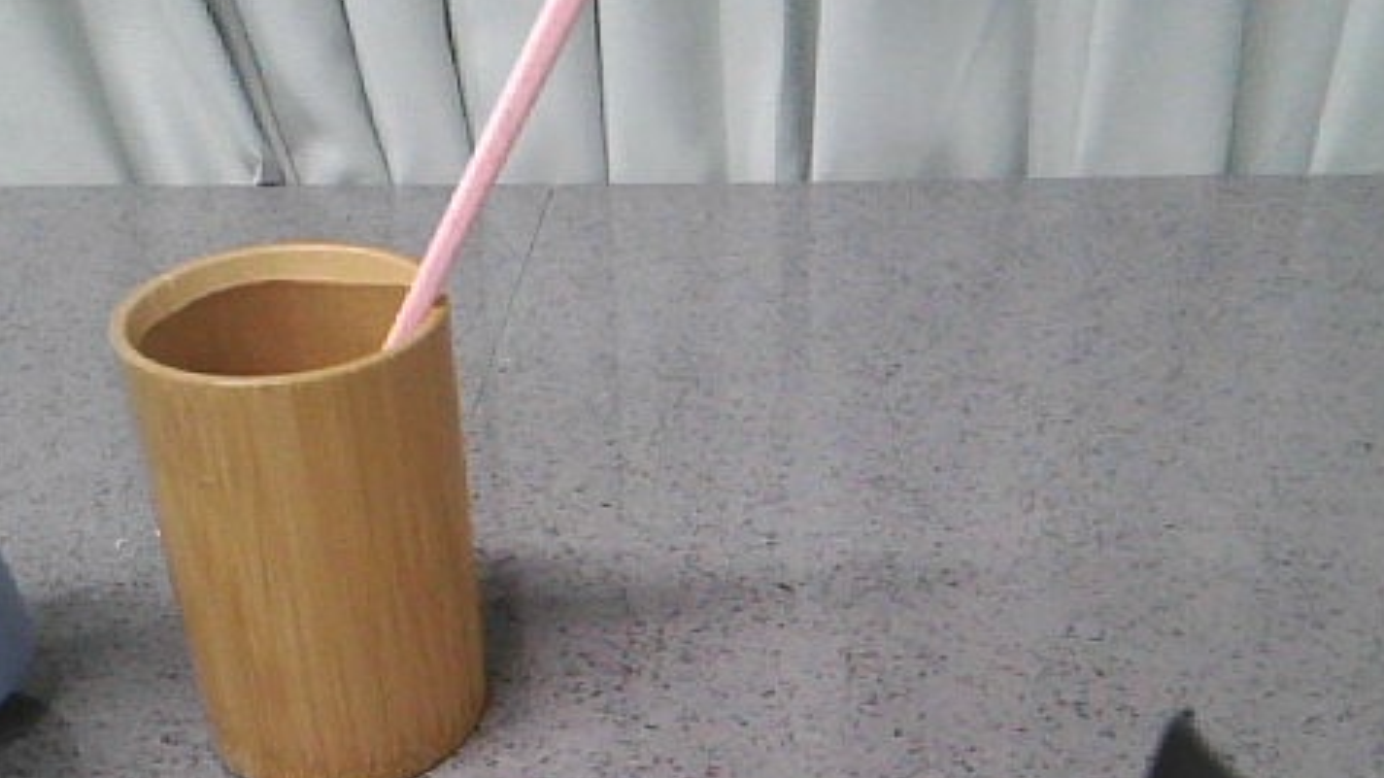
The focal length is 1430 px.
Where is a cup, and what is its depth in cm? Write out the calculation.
Position in the image: (304, 447)
Endpoints: (168, 555), (465, 481)
Apparent size = √((465 − 168)² + (555 − 481)²) = 306 px
Actual size ≈ 7.7 cm
Depth = focal length × actual size ÷ apparent size = 1430 × 7.7 ÷ 306 = 36.0 cm
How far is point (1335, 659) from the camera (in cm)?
43.1
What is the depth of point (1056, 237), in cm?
69.7
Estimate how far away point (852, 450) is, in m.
0.540
